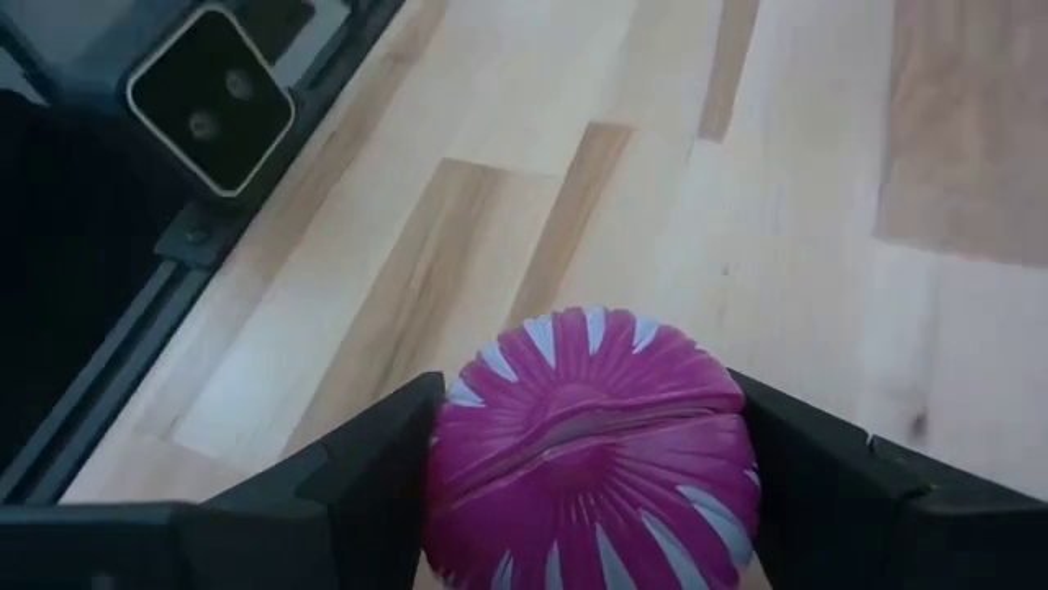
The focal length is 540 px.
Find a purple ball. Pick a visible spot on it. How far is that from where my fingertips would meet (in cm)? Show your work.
Where the fingertips would meet: at (577, 390), depth ≈ 10.9 cm
Purple ball: at (595, 485), depth ≈ 6.7 cm
Ahead = object depth - fingertip depth = 6.7 - 10.9 = -4.2 cm
Right of the fingertips ≈ -0.2 cm
Down from the fingertips ≈ 0.5 cm
Distance = √(ahead² + right² + down²) = √((-4.2)² + (-0.2)² + 0.5²) = 4.2 cm
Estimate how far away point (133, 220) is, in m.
0.184
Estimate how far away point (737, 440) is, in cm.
7.9
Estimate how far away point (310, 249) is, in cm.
16.9
